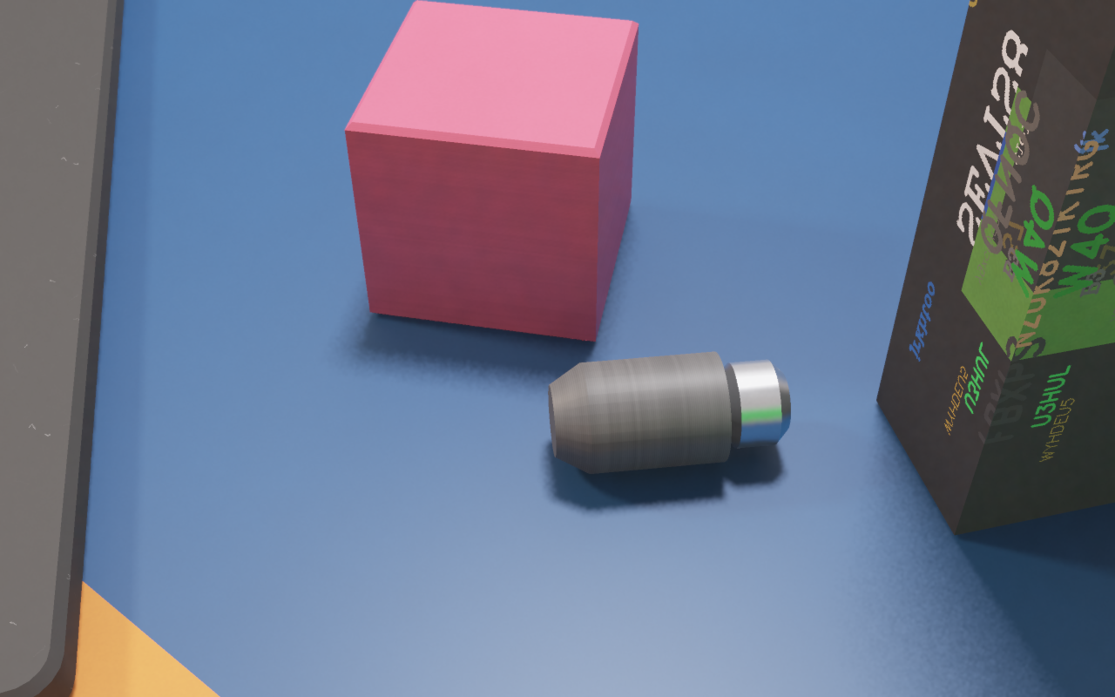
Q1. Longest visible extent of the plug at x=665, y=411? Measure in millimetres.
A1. 50

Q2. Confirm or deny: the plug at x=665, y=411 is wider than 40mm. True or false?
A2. False

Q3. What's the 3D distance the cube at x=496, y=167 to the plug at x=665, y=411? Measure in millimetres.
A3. 64

